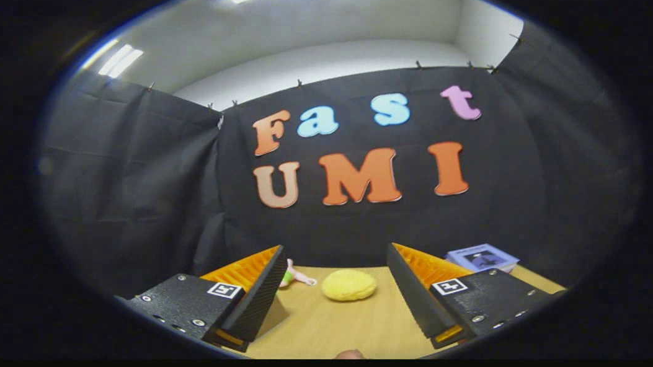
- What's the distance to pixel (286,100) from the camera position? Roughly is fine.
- 102 cm
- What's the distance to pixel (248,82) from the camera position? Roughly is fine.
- 134 cm
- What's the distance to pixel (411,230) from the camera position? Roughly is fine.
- 77 cm
